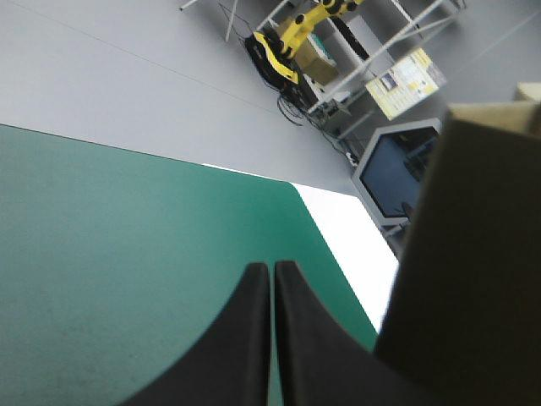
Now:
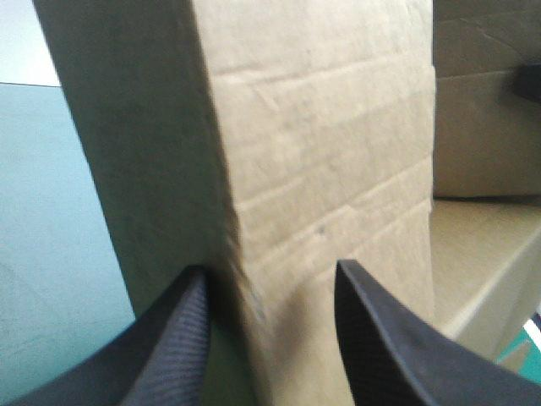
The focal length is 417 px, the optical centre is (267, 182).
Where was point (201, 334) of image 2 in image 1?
on the gripper
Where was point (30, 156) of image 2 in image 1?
out of view
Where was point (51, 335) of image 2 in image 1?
out of view
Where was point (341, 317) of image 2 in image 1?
on the gripper
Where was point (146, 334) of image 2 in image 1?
on the gripper
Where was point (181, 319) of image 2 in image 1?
on the gripper
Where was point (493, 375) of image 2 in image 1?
on the gripper
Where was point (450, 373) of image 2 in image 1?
on the gripper
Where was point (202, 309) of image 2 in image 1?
on the gripper
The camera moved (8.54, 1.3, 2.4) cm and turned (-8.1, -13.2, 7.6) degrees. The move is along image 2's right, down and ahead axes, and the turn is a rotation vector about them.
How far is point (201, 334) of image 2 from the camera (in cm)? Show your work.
Same point in image 1: it moves with the camera, so can't triangulate
Depth by eye ≈ 10.5 cm
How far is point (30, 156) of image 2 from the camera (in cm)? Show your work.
Same point in image 1: out of view, so can't triangulate
Depth by eye ≈ 49.1 cm
